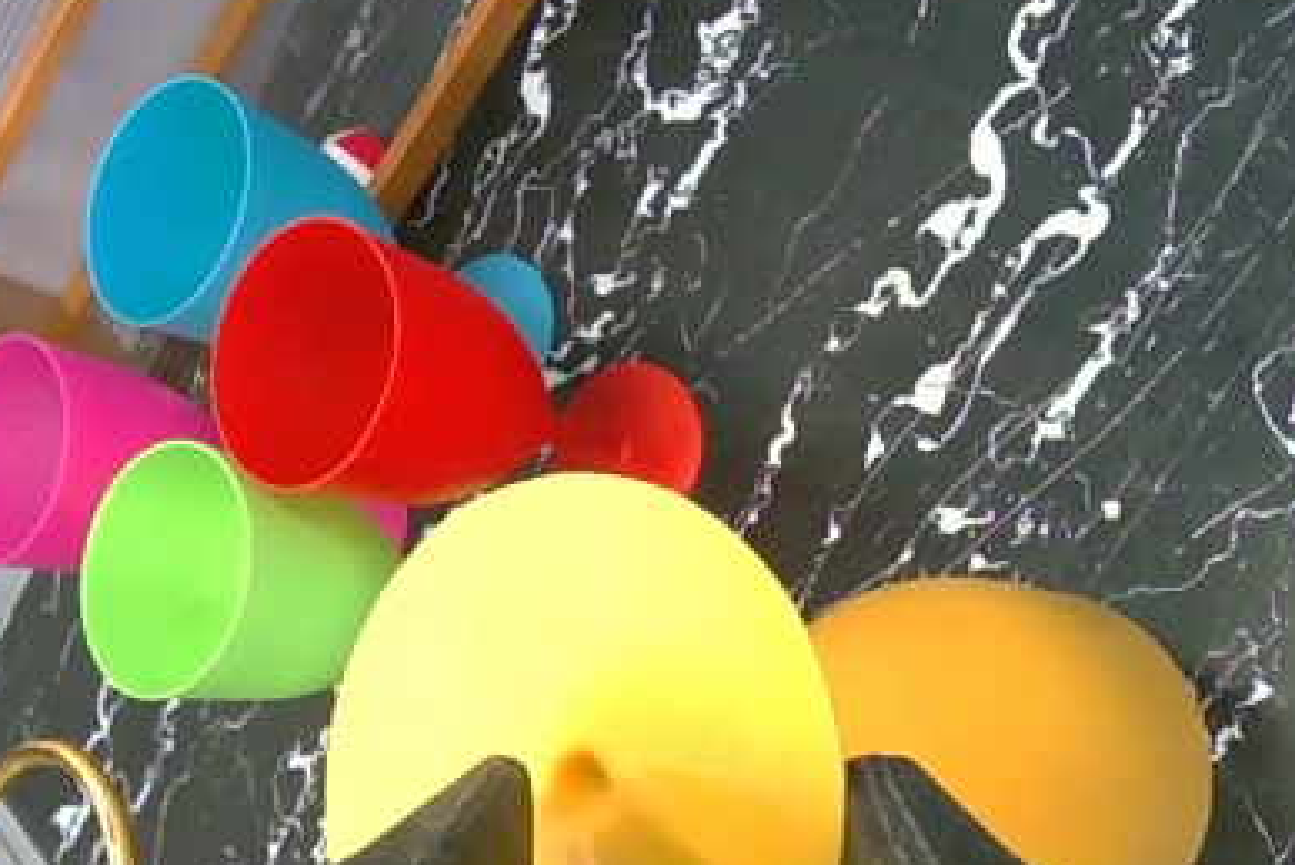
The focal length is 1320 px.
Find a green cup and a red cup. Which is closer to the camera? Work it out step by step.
Green cup: pixel (255, 609), depth ≈ 39.9 cm
Red cup: pixel (335, 369), depth ≈ 44.5 cm
Compare the depths: 39.9 < 44.5
Closer to the camera: green cup
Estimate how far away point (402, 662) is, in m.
0.16
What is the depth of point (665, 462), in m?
0.52
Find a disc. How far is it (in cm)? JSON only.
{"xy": [589, 632], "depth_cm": 14.8}
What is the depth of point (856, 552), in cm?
47.9
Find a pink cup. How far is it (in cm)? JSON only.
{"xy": [25, 432], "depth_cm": 50.2}
